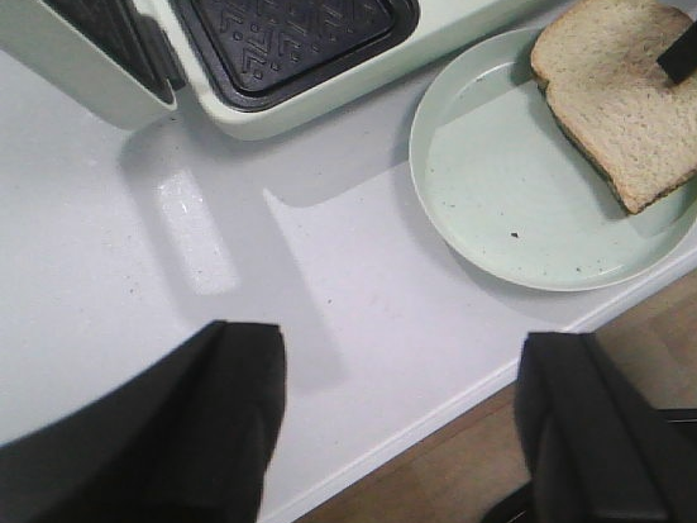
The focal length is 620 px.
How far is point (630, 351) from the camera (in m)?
1.099
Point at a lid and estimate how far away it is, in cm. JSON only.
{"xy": [71, 22], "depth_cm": 25.4}
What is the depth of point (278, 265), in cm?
39.5
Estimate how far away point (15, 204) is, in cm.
42.1
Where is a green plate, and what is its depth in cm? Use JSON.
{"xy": [510, 193], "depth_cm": 40.0}
